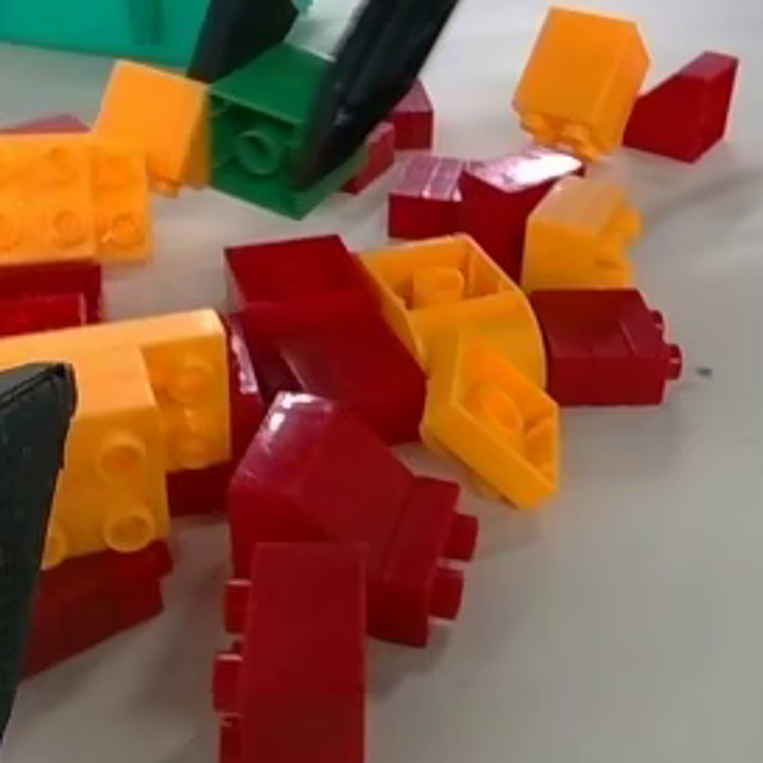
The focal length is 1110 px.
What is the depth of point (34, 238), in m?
0.287
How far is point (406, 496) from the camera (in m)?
0.227
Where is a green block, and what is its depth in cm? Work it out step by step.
Pixel: (261, 104)
Opposite edges: (285, 48), (285, 213)
Size in pixels = 213 - 48 = 165 px
Physical size: about 4.7 cm
Depth = focal length * physical size / size in pixels = 1110 * 4.7 / 165 = 31.6 cm
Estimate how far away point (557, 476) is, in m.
0.265
